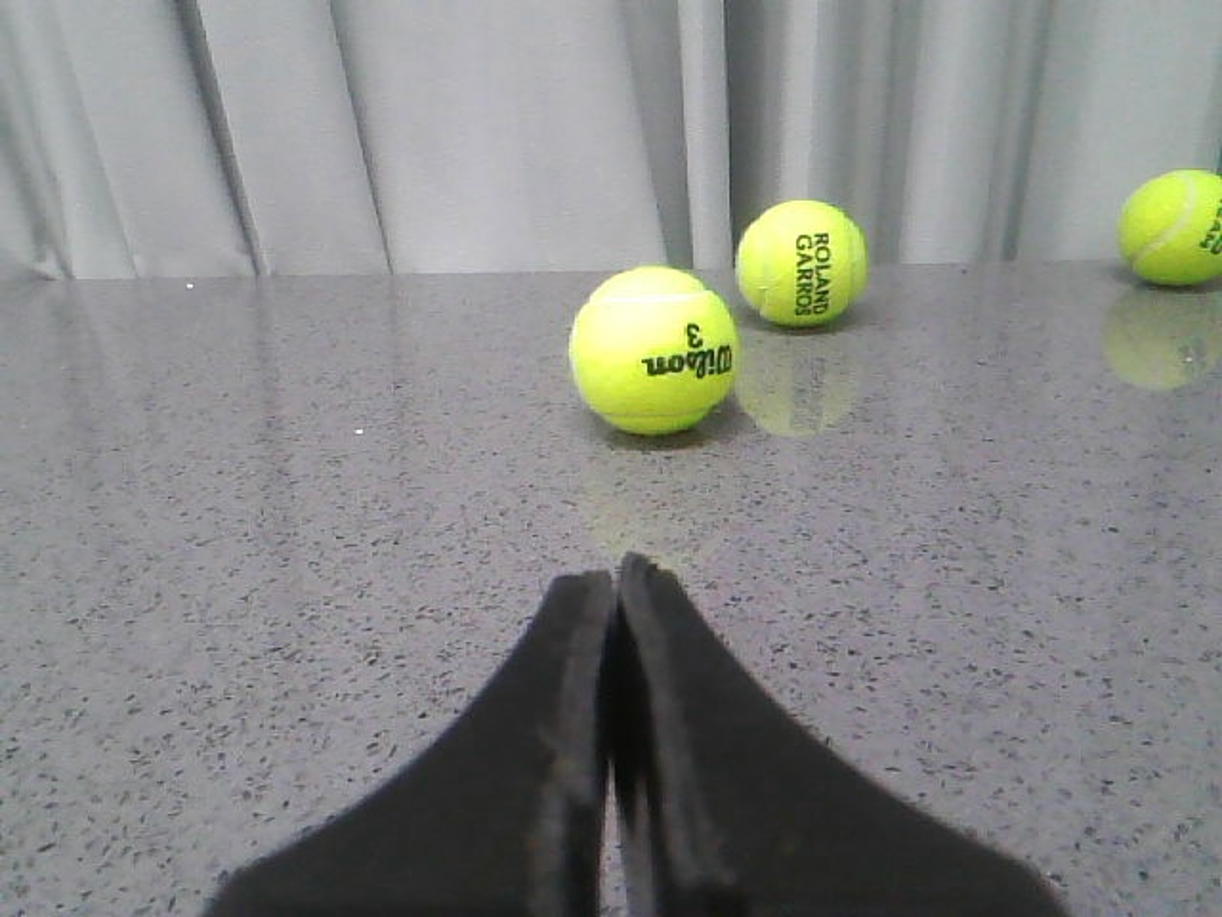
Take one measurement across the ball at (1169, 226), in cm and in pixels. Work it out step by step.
Actual size ≈ 6.2 cm
Endpoints: (1169, 172), (1169, 283)
Size in pixels = 283 - 172 = 111 px
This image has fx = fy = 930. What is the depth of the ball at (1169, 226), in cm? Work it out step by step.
Depth = focal length * actual size / size in pixels = 930 * 6.2 / 111 = 51.9 cm
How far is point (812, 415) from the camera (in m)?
0.40
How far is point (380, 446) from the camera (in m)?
0.39
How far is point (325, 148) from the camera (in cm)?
62.8
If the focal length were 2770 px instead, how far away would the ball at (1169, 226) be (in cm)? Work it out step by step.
Depth = focal length * actual size / size in pixels = 2770 * 6.2 / 111 = 154.7 cm
